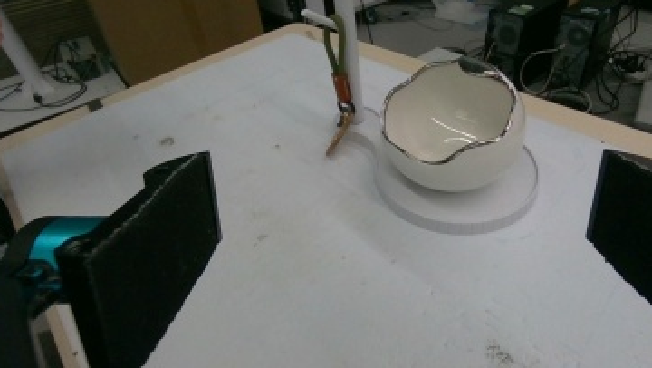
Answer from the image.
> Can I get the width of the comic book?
No comic book in this image
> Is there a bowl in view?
Yes
